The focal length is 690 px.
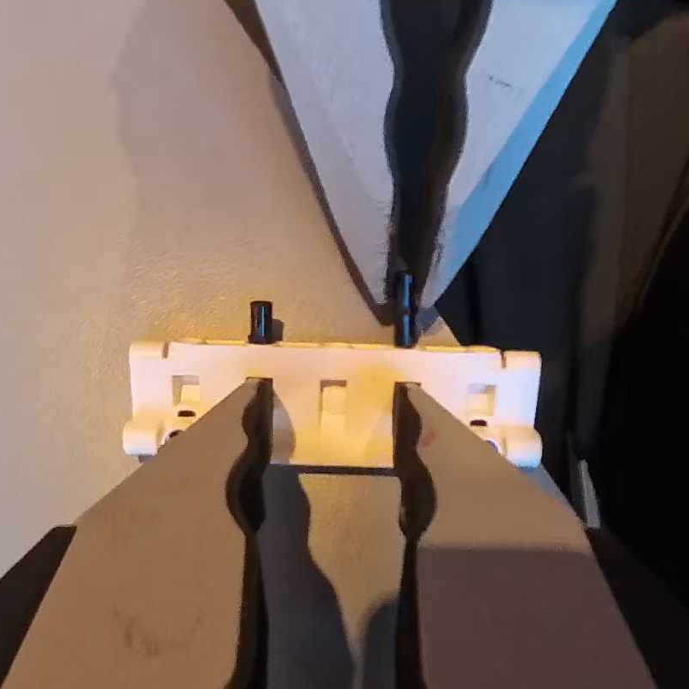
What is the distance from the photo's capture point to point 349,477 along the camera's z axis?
0.15 meters

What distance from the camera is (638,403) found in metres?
0.23

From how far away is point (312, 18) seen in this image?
123mm

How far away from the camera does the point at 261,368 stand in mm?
145

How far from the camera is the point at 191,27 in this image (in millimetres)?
181

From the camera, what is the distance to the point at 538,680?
0.223 ft

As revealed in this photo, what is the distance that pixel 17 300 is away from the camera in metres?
0.16
